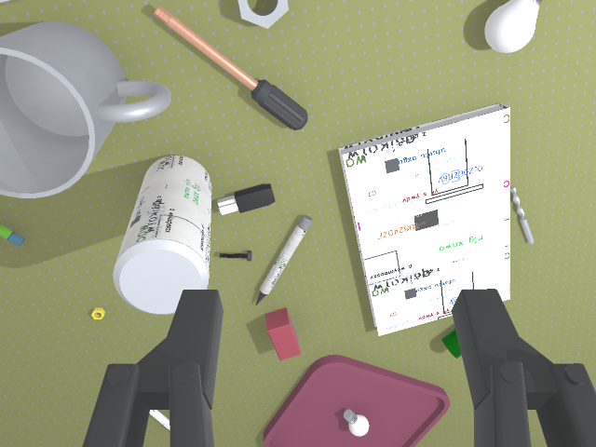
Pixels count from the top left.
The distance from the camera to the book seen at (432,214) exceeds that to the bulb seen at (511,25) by 8.8 cm.
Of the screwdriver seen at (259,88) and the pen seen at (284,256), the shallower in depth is the screwdriver.
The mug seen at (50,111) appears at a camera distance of 33.8 cm.
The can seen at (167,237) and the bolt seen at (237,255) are 15.9 cm apart.
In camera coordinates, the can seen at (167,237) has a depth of 26.2 cm.
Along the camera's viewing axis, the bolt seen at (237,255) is 41.8 cm out.
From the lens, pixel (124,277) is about 26.3 cm away.
